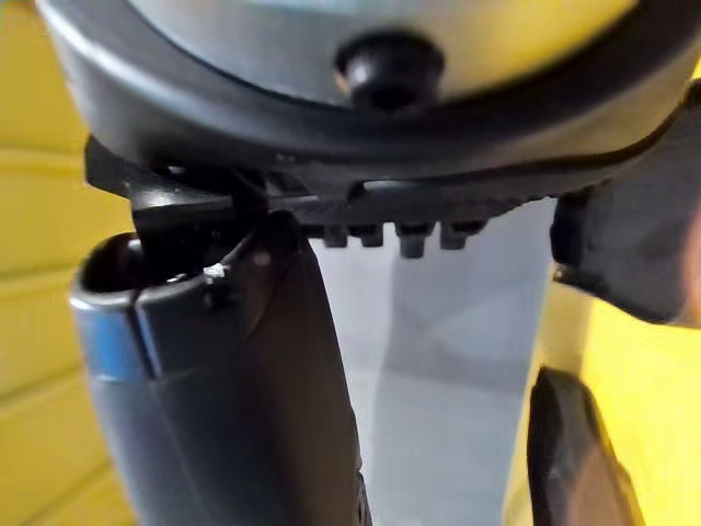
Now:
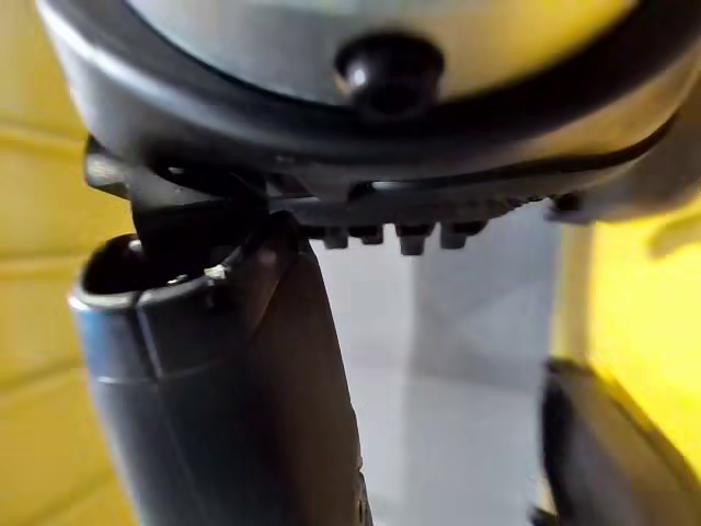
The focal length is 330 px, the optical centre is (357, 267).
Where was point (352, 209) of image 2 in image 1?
on the gripper
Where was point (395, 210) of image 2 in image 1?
on the gripper
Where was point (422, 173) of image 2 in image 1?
on the gripper
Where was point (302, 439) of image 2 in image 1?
on the gripper
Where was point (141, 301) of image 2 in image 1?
on the gripper
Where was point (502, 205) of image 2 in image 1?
on the gripper
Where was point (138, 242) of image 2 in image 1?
on the gripper
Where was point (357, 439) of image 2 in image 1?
on the gripper
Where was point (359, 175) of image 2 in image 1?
on the gripper
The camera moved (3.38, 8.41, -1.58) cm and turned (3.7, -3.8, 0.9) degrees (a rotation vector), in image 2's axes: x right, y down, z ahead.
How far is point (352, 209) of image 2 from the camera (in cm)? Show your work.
In image 1: it moves with the camera, so can't triangulate
Depth by eye ≈ 7.8 cm
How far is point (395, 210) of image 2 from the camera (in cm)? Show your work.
In image 1: it moves with the camera, so can't triangulate
Depth by eye ≈ 7.9 cm
